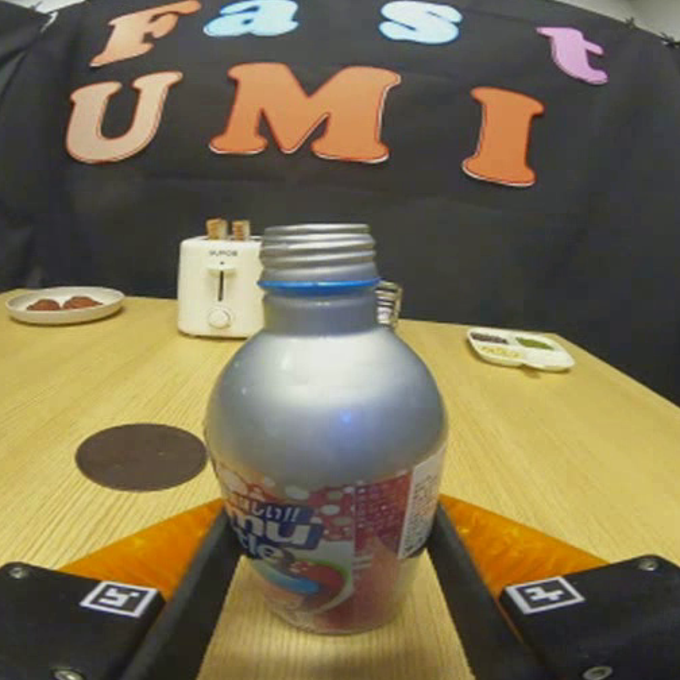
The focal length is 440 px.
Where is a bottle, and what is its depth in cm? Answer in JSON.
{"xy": [324, 427], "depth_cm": 9.8}
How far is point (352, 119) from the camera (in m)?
0.843
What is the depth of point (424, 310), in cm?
94.6
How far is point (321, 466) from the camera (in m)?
0.097
